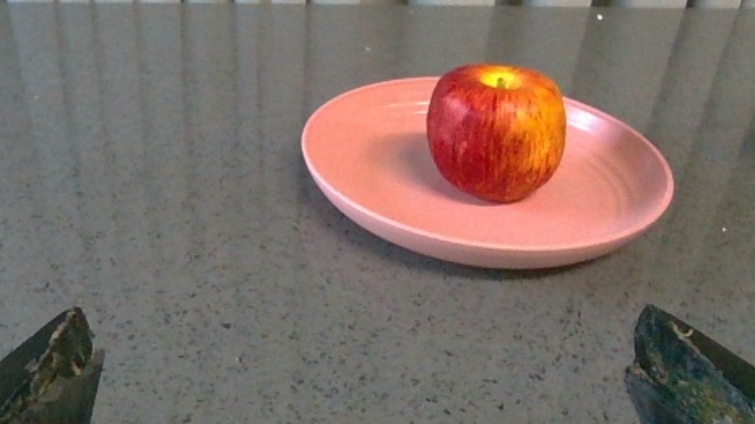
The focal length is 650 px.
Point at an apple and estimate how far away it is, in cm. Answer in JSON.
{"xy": [497, 121], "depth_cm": 31.0}
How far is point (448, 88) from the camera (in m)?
0.33
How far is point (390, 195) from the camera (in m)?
0.35
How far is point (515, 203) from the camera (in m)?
0.34
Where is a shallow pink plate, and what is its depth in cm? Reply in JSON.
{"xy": [364, 142], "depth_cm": 39.8}
